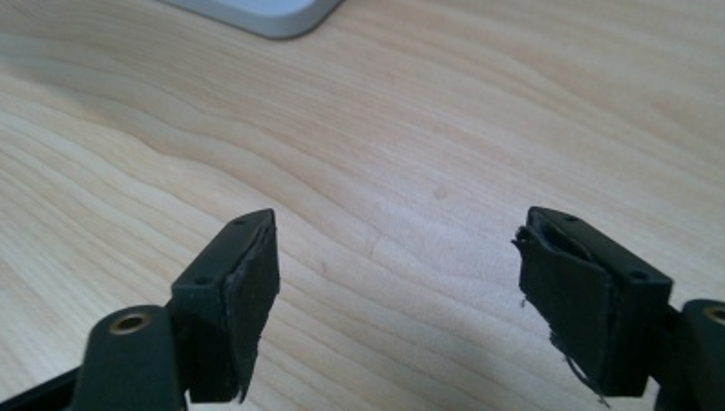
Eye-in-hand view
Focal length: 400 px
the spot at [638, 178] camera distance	0.15 metres
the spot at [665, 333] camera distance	0.06 metres
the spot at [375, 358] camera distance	0.12 metres
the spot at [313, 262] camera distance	0.14 metres
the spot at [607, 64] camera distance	0.18 metres
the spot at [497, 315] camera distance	0.13 metres
